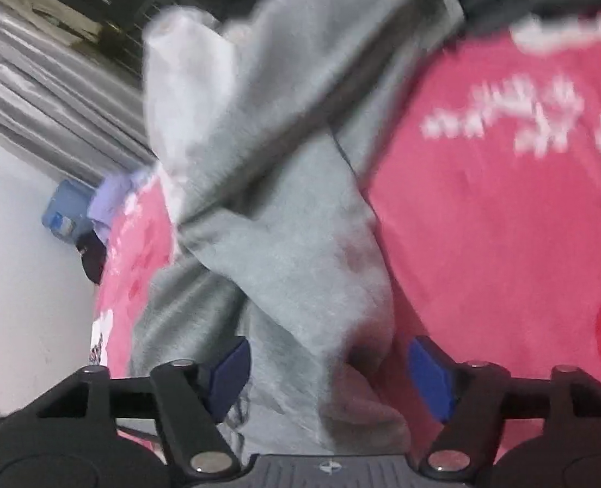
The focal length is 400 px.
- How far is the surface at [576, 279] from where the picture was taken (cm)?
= 16.1
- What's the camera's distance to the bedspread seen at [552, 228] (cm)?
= 18.4
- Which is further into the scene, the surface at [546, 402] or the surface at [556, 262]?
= surface at [556, 262]
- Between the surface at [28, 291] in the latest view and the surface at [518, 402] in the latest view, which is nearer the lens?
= surface at [518, 402] in the latest view
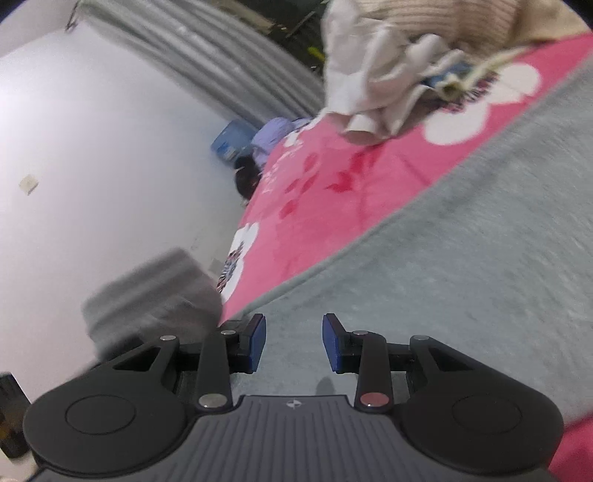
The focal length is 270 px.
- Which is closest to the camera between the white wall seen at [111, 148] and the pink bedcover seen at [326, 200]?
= pink bedcover
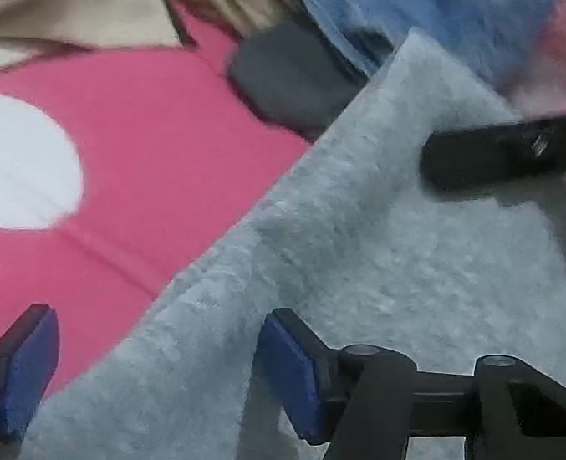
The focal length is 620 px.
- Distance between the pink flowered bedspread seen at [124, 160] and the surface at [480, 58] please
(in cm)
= 29.1
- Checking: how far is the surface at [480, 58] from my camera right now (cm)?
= 46.1
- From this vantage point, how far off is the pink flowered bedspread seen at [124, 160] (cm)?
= 32.5
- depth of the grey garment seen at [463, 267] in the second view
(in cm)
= 14.9
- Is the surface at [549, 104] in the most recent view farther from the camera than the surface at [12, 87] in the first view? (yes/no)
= No
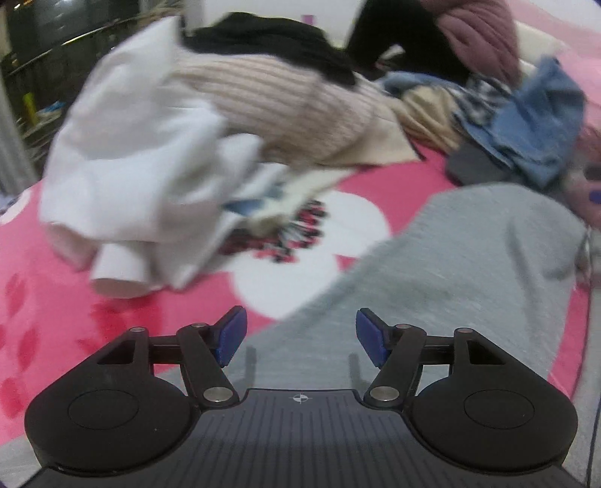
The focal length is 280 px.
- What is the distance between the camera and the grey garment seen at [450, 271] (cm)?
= 22.3
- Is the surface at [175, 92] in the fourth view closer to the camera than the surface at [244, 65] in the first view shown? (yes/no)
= Yes
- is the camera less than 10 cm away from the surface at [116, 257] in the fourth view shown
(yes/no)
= No
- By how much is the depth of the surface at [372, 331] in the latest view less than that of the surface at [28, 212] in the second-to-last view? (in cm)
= 15.6
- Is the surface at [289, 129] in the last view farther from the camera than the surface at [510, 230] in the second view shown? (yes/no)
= Yes
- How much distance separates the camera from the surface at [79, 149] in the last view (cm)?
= 24.6
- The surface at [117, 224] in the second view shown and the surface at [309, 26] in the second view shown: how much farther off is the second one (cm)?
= 122.5
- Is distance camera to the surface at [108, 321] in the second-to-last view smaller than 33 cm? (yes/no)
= Yes
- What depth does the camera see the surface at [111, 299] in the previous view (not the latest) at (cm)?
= 25.7
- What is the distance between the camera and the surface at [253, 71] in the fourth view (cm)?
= 25.8
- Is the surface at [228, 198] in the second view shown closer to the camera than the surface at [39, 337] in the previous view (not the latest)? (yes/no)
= No
